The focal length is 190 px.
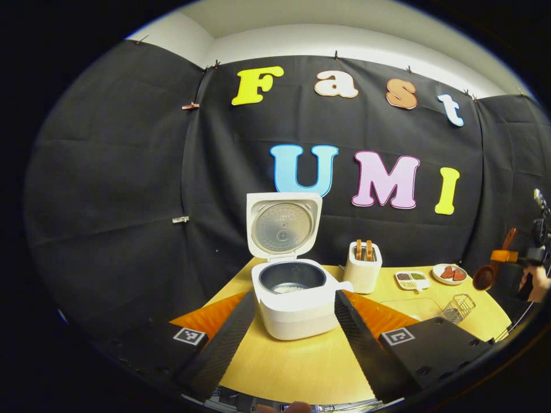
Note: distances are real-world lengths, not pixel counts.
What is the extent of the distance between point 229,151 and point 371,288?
95.8 centimetres

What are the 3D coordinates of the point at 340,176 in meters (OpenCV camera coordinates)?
(0.303, -0.161, 0.819)

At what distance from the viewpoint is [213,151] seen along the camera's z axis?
35.66 inches

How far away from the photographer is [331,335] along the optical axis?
1.178 feet

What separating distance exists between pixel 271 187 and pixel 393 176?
0.61 metres

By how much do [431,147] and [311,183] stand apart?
0.69 meters

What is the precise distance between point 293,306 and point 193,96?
127.5 cm

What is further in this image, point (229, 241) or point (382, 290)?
point (229, 241)

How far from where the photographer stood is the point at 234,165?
0.90 meters

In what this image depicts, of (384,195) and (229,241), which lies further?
(229,241)

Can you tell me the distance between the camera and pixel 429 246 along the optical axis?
67.1 centimetres

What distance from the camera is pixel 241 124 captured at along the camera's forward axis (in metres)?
0.86

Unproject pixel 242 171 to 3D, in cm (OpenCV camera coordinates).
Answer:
(-16.8, -20.2, 90.1)

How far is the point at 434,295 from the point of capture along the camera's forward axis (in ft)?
1.41

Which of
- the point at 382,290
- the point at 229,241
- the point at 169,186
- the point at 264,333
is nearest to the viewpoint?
the point at 264,333

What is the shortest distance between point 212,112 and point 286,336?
118.2 cm

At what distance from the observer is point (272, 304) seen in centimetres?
32.4

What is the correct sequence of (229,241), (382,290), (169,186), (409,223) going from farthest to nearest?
(229,241) > (169,186) > (409,223) > (382,290)

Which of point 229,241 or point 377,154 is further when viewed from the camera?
point 229,241

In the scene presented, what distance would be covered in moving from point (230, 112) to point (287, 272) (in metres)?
0.93

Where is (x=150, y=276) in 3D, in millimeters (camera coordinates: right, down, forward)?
(-629, 380, 688)

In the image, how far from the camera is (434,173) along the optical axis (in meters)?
0.64

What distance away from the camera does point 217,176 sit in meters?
0.93
